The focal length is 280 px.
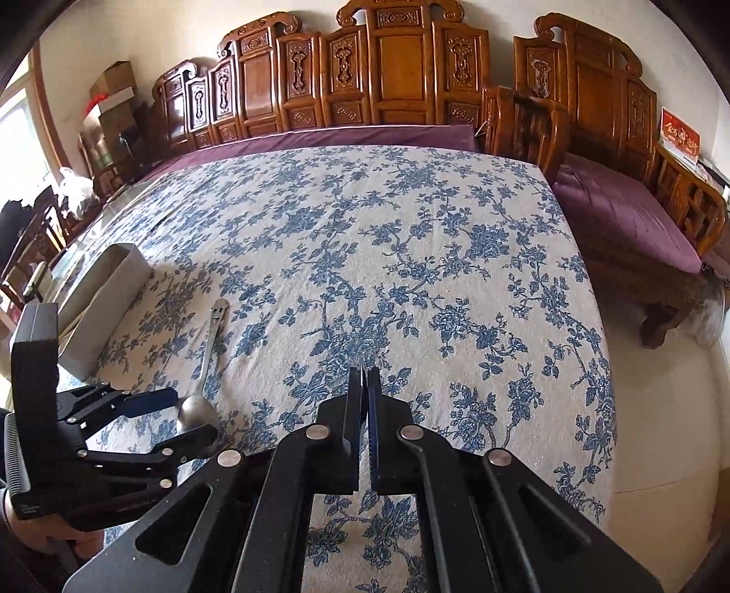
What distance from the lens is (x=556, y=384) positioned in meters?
0.177

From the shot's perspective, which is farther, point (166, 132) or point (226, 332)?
point (166, 132)

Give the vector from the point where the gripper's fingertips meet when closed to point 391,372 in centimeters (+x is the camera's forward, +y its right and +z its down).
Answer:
(7.6, 2.0, 1.1)

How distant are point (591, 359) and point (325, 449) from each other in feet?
0.773

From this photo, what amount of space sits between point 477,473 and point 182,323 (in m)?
0.302

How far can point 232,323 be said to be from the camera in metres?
0.250

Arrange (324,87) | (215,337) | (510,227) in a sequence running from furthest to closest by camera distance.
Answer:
(324,87) → (510,227) → (215,337)

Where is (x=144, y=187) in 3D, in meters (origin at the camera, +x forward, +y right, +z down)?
(0.672, -0.744, -0.410)

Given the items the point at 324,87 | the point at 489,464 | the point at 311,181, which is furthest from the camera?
the point at 324,87

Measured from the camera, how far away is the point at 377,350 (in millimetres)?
218

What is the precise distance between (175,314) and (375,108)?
109.8 cm

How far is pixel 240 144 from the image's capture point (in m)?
1.076

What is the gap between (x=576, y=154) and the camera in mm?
724

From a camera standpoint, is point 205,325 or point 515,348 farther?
point 205,325

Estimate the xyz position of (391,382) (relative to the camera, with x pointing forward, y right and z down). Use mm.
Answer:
(200, 20, 54)

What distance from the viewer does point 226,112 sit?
110.5 cm

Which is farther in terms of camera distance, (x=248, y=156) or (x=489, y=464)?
(x=248, y=156)

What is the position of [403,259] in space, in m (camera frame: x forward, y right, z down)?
(0.277, 0.040, -0.048)

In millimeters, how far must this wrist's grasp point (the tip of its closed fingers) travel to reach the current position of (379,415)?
39

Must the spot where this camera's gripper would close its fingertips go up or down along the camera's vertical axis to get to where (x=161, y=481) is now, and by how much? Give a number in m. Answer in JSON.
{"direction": "down", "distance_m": 0.058}

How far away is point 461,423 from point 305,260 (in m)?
0.219

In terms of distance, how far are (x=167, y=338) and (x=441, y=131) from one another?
3.323ft

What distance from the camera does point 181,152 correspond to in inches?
52.23

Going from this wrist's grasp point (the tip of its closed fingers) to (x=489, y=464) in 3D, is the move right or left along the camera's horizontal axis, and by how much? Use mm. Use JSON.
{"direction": "right", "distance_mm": 34}

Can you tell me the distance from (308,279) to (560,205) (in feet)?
1.958

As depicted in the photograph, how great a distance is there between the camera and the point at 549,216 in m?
0.309

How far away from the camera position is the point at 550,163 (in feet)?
1.515
